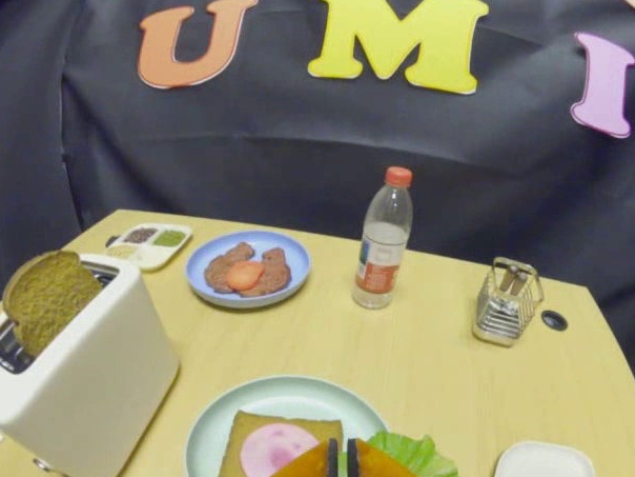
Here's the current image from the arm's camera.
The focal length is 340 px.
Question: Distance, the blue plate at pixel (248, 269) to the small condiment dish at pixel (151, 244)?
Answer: 22.1 centimeters.

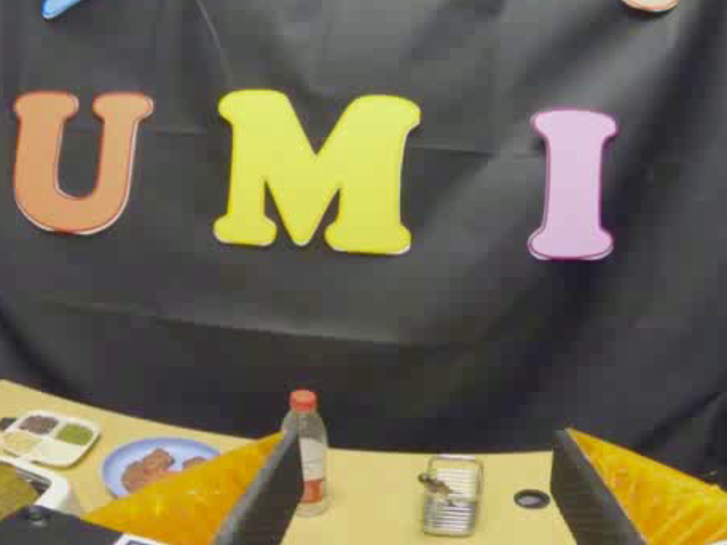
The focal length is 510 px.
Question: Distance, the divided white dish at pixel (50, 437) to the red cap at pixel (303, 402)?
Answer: 47.5 centimeters.

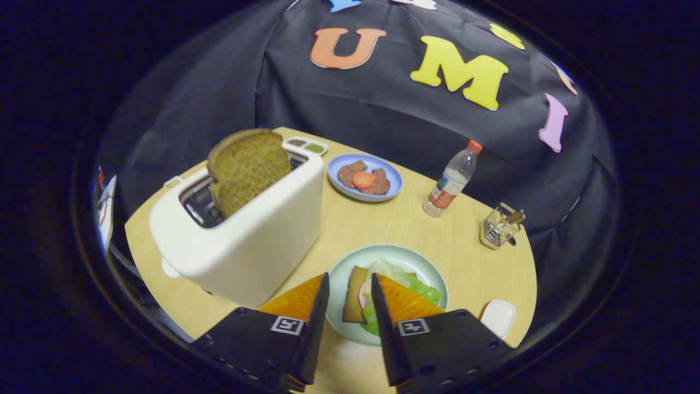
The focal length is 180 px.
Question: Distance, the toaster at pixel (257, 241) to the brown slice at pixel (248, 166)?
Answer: 7.8 centimeters.

